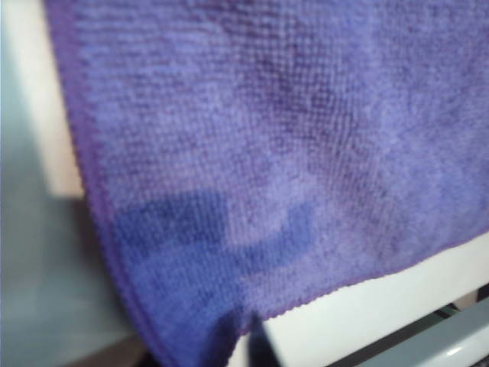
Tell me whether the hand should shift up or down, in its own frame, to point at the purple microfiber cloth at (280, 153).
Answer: up
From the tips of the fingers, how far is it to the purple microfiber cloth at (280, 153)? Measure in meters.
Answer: 0.049 m
